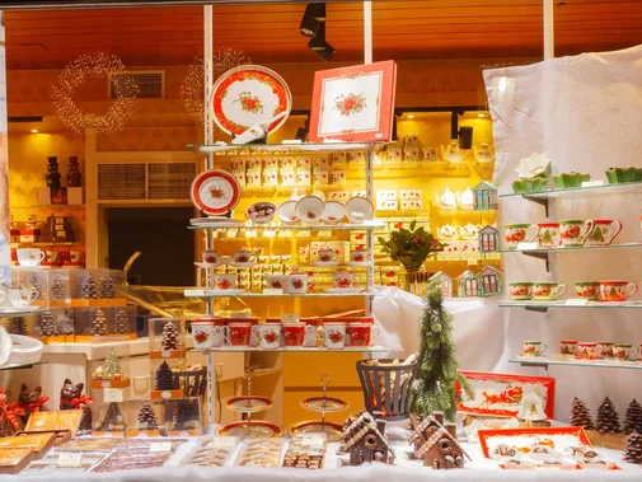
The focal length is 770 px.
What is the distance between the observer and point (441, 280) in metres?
4.06

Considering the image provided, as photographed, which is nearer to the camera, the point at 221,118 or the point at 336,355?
the point at 221,118

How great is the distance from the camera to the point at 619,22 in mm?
5356

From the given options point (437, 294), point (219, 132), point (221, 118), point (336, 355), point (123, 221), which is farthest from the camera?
point (123, 221)

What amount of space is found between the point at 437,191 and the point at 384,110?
370cm

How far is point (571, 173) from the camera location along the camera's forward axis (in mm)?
3178

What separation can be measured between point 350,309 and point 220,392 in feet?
5.61

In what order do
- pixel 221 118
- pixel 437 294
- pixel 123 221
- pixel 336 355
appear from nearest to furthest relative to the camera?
pixel 437 294
pixel 221 118
pixel 336 355
pixel 123 221

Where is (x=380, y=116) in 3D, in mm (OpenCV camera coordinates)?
(254, -530, 3268)

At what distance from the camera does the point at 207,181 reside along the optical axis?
3396 millimetres

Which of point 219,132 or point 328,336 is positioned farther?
point 219,132

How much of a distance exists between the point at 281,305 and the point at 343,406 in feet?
7.74

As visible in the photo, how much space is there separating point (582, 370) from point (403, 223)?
3575 mm

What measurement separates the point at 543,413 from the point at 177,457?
4.92ft

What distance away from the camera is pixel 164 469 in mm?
1580

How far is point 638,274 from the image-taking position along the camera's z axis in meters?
3.26

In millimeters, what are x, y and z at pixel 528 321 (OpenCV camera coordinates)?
(952, 368, 3551)

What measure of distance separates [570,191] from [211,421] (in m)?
1.81

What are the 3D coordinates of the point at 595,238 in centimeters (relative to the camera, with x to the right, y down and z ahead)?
(109, -1, 308)

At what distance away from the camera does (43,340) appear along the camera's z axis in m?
3.99

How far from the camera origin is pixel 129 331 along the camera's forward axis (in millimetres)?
4176

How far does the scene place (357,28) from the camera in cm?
624

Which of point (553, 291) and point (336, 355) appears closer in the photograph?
point (553, 291)
